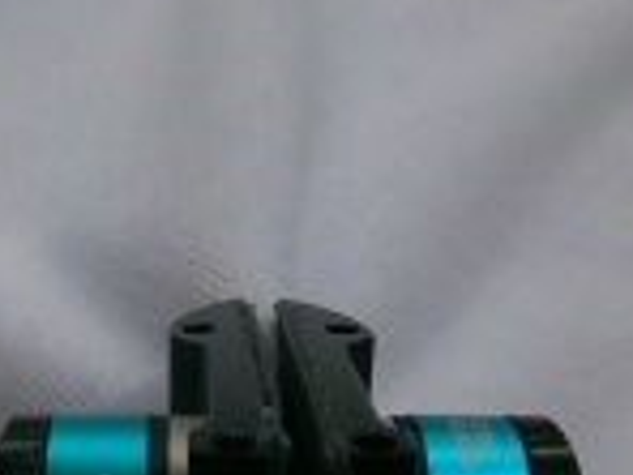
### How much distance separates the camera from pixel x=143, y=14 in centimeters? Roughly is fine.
20 centimeters.

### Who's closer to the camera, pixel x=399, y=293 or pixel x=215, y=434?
Pixel x=215, y=434.

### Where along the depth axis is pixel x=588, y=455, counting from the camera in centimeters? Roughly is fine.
15 centimeters.

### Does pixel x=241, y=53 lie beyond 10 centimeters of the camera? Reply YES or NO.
YES.

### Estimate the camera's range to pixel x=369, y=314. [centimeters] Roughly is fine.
16 centimeters.

